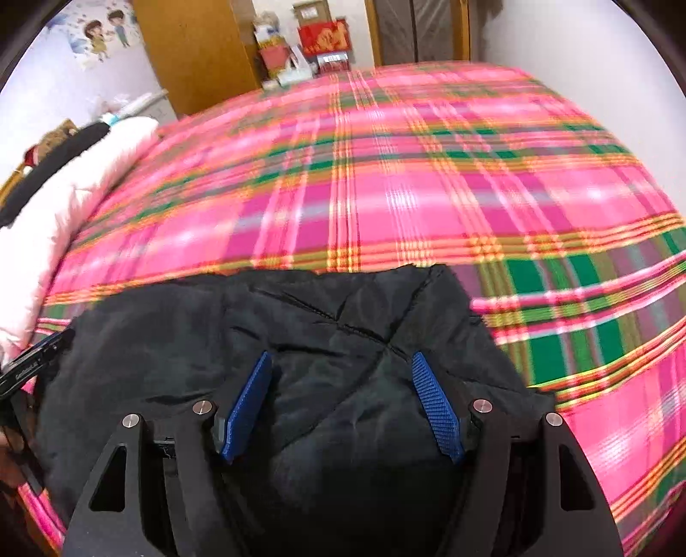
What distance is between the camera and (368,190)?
0.28 metres

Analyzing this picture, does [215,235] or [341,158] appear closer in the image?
[215,235]

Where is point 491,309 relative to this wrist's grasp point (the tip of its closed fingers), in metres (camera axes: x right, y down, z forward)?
(0.115, -0.019, 0.049)

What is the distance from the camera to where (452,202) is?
9.72 inches

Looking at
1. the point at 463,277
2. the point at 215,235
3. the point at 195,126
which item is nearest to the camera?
the point at 463,277

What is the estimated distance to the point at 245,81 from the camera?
1.47 metres

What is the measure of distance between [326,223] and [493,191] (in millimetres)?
190

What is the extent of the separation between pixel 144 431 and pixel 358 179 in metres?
0.31

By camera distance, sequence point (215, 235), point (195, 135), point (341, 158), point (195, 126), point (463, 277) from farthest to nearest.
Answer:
point (195, 126) → point (195, 135) → point (341, 158) → point (215, 235) → point (463, 277)

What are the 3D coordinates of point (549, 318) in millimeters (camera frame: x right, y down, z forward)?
(167, 26, 162)

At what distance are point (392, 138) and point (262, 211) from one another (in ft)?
0.73

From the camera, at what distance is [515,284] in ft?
0.60

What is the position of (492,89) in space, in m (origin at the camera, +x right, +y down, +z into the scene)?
(0.349, -0.456, 0.401)

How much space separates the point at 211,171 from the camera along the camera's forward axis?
404 millimetres

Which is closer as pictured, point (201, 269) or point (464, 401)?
point (464, 401)

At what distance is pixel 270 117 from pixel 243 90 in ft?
5.41

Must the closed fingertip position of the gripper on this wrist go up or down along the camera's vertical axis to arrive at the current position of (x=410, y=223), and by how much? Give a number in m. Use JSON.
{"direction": "up", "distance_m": 0.098}

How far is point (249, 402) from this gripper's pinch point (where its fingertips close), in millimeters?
58

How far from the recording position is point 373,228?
245 millimetres

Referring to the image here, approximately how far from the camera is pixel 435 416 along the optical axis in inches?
3.19

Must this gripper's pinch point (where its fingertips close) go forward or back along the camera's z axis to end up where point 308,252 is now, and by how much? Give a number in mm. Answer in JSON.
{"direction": "forward", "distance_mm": 113}

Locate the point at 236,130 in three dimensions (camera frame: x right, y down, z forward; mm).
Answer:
(-251, -374, 511)

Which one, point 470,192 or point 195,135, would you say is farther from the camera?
point 195,135

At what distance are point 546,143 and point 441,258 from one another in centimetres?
31.0

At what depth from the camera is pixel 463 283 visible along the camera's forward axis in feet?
0.64

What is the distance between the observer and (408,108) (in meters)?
0.40

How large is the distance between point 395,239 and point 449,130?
257 millimetres
